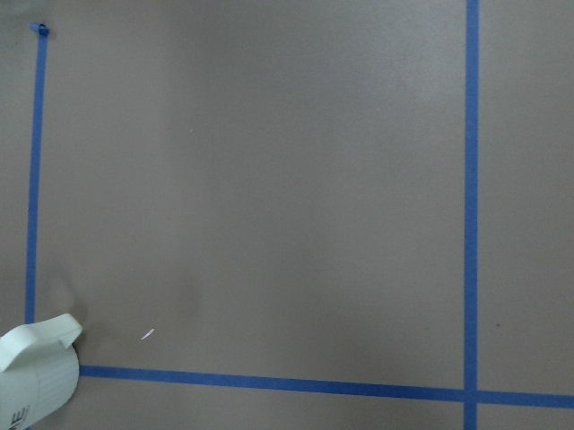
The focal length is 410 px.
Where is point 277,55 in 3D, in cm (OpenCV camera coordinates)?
(-0.9, -14.2, 37.1)

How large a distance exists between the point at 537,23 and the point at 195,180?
0.318 meters

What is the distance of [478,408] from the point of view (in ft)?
1.082

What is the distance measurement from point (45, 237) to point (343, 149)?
29.2cm

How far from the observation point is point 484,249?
336 millimetres

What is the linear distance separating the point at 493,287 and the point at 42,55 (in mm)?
467

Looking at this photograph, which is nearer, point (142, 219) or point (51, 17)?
point (142, 219)

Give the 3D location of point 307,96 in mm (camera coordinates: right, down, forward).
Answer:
(18, -104, 365)

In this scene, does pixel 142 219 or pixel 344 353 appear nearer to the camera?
pixel 344 353

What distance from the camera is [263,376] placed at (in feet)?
1.167

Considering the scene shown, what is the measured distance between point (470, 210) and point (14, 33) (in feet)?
1.524

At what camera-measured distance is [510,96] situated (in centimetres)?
34.0

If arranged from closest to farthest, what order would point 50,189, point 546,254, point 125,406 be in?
point 546,254
point 125,406
point 50,189

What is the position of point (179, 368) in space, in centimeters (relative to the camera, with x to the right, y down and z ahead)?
(-9.5, 13.8, 36.7)

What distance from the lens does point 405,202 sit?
347mm

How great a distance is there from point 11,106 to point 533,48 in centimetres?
48.1

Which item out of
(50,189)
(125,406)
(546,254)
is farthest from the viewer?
(50,189)

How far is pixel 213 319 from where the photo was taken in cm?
36.5

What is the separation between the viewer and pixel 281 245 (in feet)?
1.182

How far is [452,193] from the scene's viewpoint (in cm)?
34.2

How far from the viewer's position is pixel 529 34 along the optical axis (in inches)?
13.41

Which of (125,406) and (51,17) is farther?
(51,17)

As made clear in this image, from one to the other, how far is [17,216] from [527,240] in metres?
0.459
